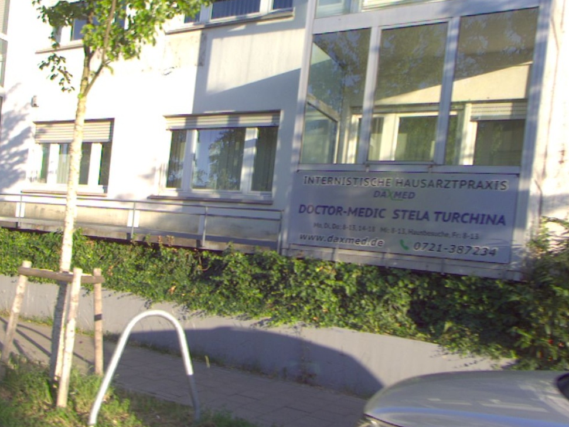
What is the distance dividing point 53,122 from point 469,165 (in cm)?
874

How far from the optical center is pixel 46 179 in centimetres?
1313

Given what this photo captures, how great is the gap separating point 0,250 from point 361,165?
7145 millimetres

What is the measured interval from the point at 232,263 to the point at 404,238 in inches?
94.9

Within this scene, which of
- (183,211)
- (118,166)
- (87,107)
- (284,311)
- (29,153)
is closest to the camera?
(87,107)

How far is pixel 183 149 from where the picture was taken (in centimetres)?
1131

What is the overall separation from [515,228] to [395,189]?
56.2 inches

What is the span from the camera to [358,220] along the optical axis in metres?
7.43

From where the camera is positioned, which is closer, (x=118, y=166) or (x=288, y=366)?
(x=288, y=366)

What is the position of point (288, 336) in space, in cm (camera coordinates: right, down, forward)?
(5, 147, 712)

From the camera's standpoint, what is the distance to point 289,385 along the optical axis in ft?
22.3

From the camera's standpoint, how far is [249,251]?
27.1ft

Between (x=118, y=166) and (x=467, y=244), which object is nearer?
(x=467, y=244)

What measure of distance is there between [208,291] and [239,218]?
211cm

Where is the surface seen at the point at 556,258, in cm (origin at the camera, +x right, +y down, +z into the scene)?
(289, 48, 640)

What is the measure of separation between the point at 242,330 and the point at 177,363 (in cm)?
95

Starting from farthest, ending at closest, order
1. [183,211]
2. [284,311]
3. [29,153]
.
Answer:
[29,153]
[183,211]
[284,311]

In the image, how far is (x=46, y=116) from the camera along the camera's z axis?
12.6 metres

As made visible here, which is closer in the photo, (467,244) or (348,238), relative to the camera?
(467,244)

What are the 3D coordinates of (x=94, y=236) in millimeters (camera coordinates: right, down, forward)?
(-3276, 363, 9741)

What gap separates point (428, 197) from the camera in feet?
23.2

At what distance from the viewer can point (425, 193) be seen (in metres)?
7.10

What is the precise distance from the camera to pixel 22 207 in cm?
1256
